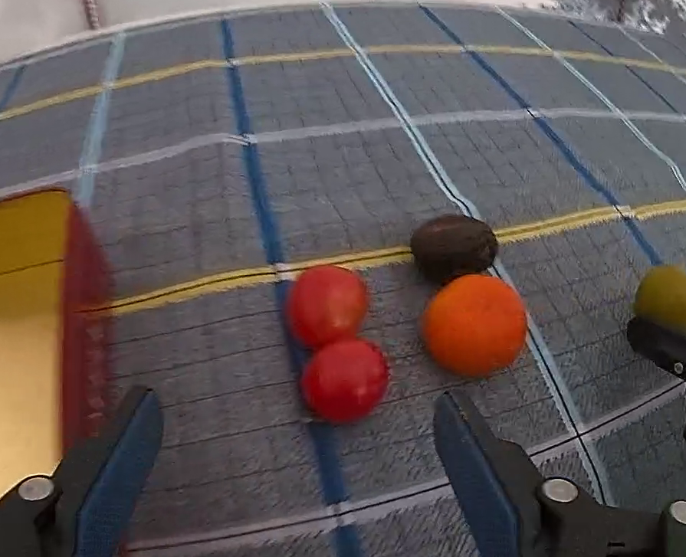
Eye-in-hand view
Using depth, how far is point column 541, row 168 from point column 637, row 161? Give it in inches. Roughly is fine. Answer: 4
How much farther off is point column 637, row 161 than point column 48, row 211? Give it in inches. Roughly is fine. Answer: 5
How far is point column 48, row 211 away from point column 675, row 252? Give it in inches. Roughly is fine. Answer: 14
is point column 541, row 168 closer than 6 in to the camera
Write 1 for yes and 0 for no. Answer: 0
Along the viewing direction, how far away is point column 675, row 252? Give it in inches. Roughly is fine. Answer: 9
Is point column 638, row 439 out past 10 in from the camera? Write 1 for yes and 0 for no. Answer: 0
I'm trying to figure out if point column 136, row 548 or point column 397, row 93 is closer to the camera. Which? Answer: point column 136, row 548
